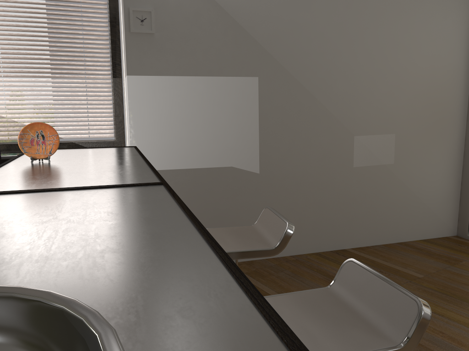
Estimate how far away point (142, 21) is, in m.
3.115
